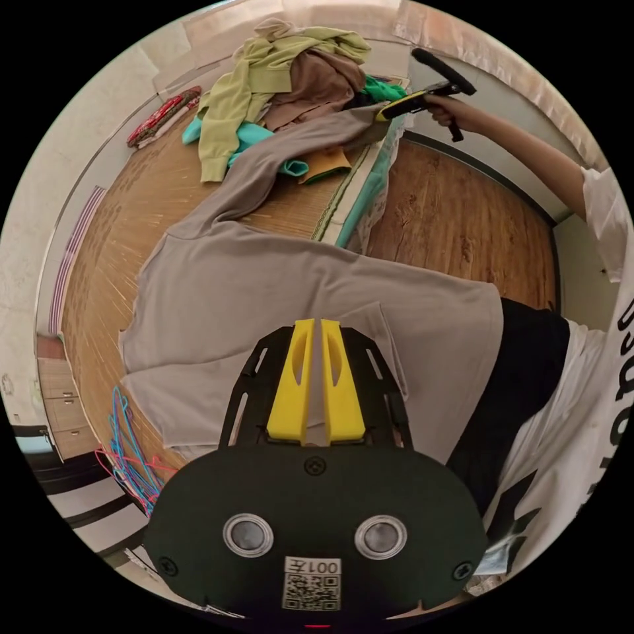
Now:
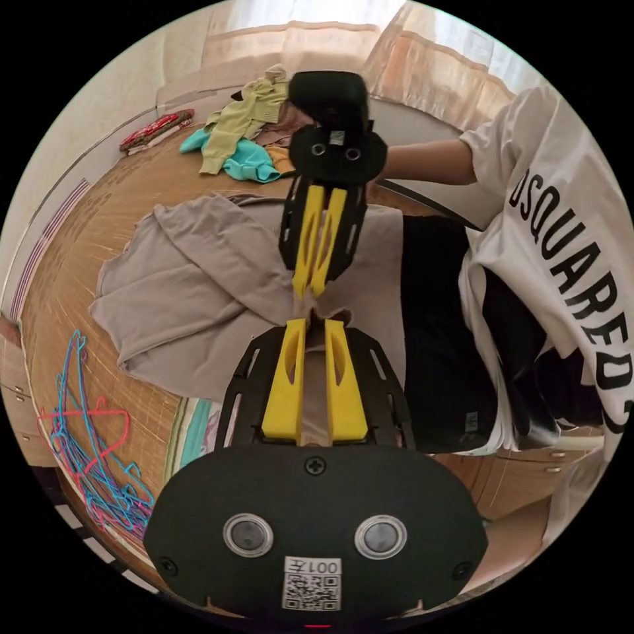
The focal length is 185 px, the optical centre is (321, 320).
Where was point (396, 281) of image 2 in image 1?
[446, 447]
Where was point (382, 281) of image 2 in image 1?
[428, 447]
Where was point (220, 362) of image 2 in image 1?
hidden
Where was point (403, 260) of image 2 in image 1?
[469, 416]
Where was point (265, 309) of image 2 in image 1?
hidden
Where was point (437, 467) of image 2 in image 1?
on the gripper
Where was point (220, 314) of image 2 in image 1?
hidden
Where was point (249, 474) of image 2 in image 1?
on the gripper
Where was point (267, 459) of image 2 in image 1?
on the gripper
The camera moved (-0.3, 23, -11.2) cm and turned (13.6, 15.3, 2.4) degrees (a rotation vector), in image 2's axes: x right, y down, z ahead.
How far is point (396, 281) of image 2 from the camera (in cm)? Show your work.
In image 1: (446, 447)
Lens distortion: too large to triangulate
Depth ≈ 25.7 cm
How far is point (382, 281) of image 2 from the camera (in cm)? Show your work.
In image 1: (428, 447)
Lens distortion: too large to triangulate
Depth ≈ 25.8 cm
